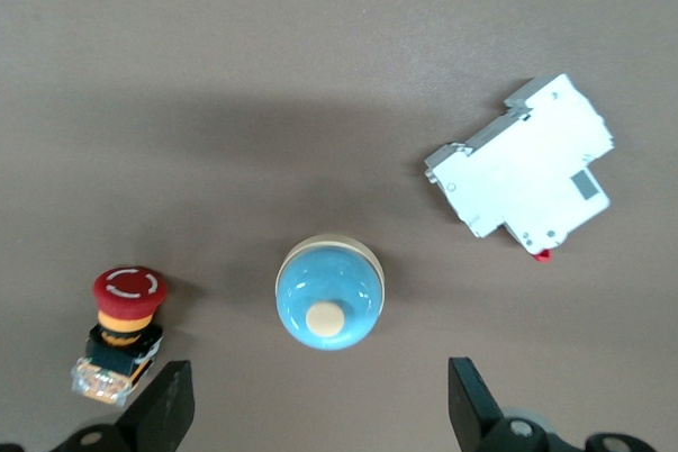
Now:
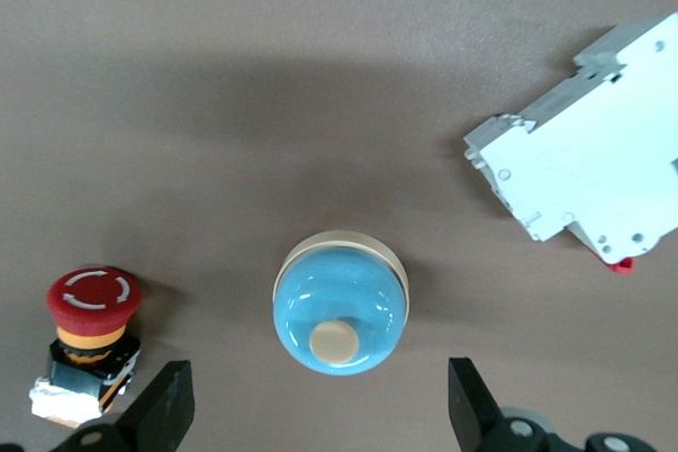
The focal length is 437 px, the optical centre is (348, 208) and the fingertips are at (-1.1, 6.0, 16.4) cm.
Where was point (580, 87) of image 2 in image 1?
[505, 123]
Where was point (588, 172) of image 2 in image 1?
[512, 185]
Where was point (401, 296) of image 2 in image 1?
[378, 284]
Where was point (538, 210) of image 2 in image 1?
[477, 214]
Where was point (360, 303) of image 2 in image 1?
[345, 290]
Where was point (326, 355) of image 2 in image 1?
[319, 330]
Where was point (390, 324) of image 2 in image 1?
[370, 306]
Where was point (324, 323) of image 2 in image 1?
[317, 306]
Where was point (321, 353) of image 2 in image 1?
[315, 330]
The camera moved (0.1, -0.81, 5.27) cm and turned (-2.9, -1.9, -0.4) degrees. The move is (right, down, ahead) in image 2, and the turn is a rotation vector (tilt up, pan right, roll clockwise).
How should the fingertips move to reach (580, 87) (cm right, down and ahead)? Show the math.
Same point in image 1: (505, 123)
Lens distortion: small
With the camera's turn undone = (505, 123) rotated by (2.9, 1.9, 0.4) degrees = (524, 100)
Shift in x = 524 − 580 = -56 px
Pixels from centre = 524 − 348 = 176 px
Depth = (focal length × move right − pixels from centre × move ahead) ÷ shift = (437 × 0.1 − 176 × 5.27) ÷ (-56) = (43.7 − 927.52) ÷ (-56) = -883.82 ÷ (-56) = 15.8 cm
Right of the camera = (x − centre x) × depth ÷ focal length = (580 − 348) × 15.8 ÷ 437 = 8.4 cm
Down from the camera = (y − centre y) × depth ÷ focal length = (87 − 208) × 15.8 ÷ 437 = -4.4 cm
Offset = (right, down, depth) − fingertips = (8.4, -4.4, 15.8) − (-1.1, 6.0, 16.4) = (9.5, -10.4, -0.6) cm
If I closed now, would that point be between the fingertips? no
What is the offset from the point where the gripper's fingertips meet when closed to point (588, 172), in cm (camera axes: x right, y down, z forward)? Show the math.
Same point in image 1: (512, 185)
Lens distortion: small
With the camera's turn undone = (512, 185) rotated by (2.9, 1.9, 0.4) degrees = (530, 164)
Shift in x = 530 − 588 = -58 px
Pixels from centre = 530 − 348 = 182 px
Depth = (focal length × move right − pixels from centre × move ahead) ÷ shift = (437 × 0.1 − 182 × 5.27) ÷ (-58) = (43.7 − 959.14) ÷ (-58) = -915.44 ÷ (-58) = 15.8 cm
Right of the camera = (x − centre x) × depth ÷ focal length = (588 − 348) × 15.8 ÷ 437 = 8.7 cm
Down from the camera = (y − centre y) × depth ÷ focal length = (172 − 208) × 15.8 ÷ 437 = -1.3 cm
Offset = (right, down, depth) − fingertips = (8.7, -1.3, 15.8) − (-1.1, 6.0, 16.4) = (9.8, -7.3, -0.6) cm
If I closed now, would that point be between the fingertips? no
